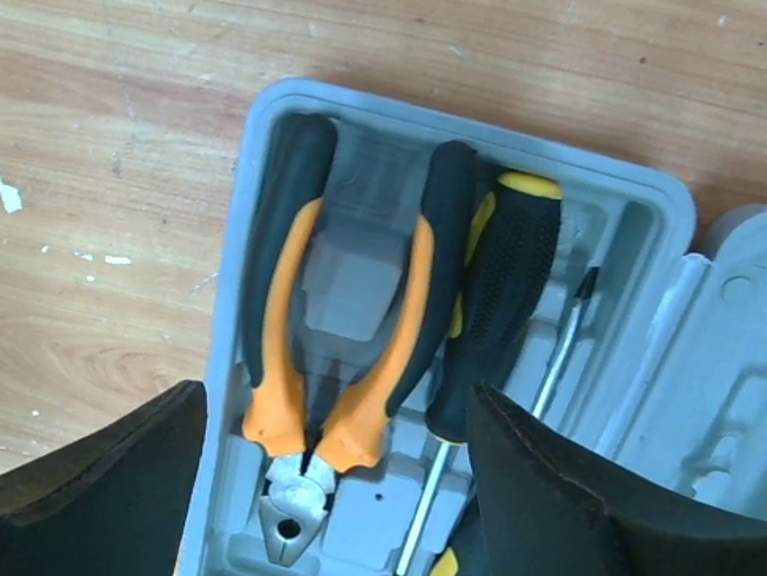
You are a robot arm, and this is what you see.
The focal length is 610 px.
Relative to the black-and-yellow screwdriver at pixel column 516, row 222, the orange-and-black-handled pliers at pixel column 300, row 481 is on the left in the image.
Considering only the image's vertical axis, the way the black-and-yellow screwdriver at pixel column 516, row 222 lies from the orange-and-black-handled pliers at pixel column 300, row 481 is up.
